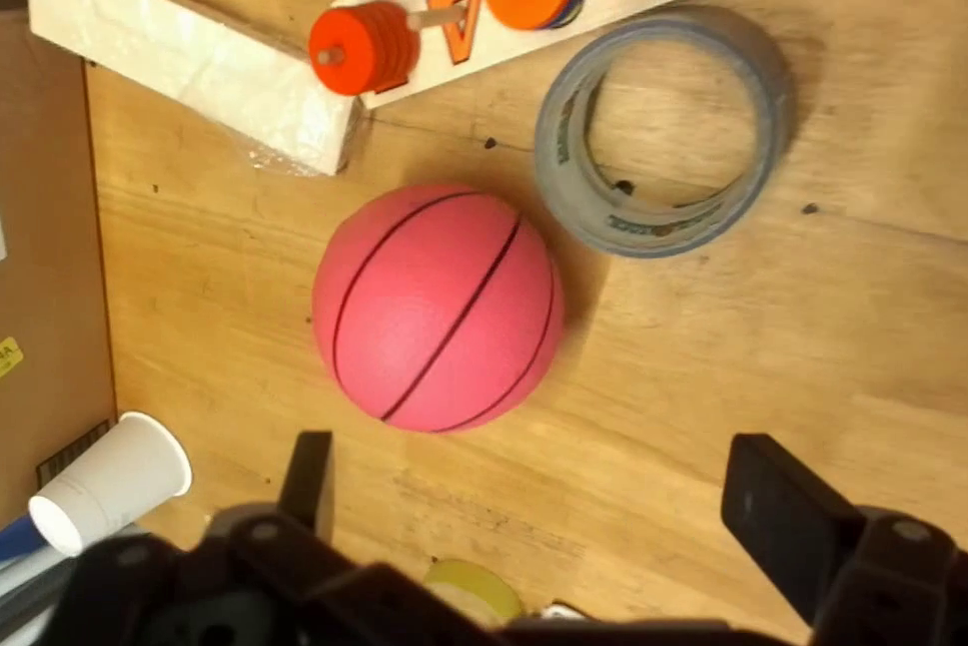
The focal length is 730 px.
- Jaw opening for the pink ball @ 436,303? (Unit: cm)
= 11.3
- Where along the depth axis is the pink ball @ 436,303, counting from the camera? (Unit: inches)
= 11.9
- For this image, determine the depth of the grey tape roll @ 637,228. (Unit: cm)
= 31.5
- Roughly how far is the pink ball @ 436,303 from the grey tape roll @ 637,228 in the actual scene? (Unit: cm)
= 9.3
